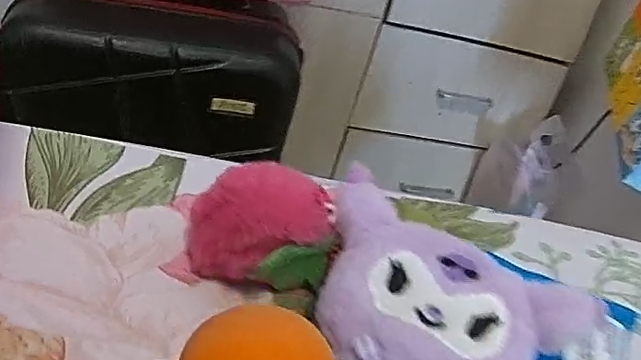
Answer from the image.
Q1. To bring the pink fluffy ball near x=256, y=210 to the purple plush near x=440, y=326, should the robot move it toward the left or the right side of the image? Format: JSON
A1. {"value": "right"}

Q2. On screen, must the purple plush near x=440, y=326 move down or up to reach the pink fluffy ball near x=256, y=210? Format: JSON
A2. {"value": "up"}

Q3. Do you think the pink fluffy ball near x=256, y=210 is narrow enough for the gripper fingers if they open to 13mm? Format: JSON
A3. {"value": false}

